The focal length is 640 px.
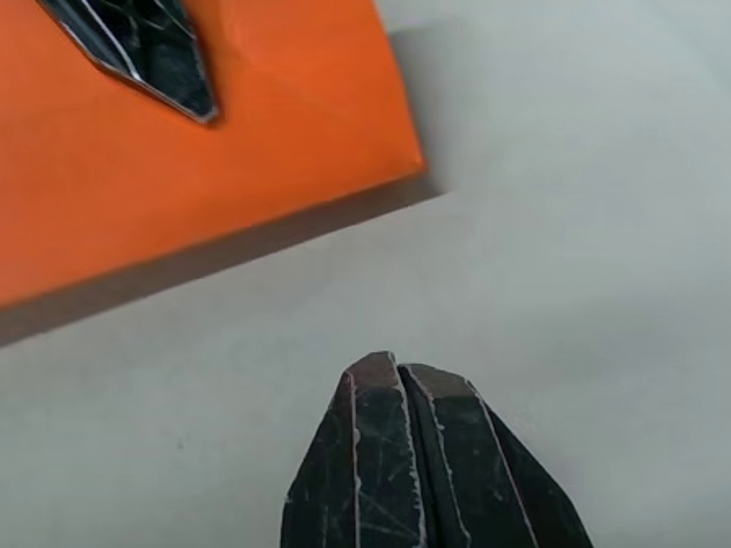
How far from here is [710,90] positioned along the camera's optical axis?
0.653 ft

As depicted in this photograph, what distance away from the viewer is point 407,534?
0.059m

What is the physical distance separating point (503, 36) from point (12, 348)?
6.61 inches

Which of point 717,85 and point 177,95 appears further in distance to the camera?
point 717,85

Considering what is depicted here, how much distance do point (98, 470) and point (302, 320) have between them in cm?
5.5

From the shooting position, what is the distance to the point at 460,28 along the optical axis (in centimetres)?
20.6

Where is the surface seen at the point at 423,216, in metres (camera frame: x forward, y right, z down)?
(0.166, 0.015, -0.015)

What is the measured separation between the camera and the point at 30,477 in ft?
0.438

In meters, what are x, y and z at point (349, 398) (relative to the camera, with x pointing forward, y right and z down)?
(0.077, -0.002, 0.015)

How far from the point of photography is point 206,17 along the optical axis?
0.524 feet

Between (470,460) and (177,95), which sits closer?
(470,460)

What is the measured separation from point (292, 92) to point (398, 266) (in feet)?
0.165

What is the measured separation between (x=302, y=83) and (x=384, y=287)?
0.054 m

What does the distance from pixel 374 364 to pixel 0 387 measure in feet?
0.331

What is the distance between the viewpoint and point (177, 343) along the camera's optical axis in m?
0.147

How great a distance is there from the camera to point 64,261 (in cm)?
14.8

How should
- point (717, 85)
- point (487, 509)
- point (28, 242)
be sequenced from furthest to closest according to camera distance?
point (717, 85) → point (28, 242) → point (487, 509)

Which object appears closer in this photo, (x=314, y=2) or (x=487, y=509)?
(x=487, y=509)

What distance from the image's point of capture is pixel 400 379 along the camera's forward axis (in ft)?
0.271

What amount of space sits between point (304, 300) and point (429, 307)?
0.099 ft

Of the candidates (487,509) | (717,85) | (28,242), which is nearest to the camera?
(487,509)

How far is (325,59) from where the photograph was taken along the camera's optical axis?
161mm

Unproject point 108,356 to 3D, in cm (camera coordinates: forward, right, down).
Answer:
(14.6, -6.0, 1.9)
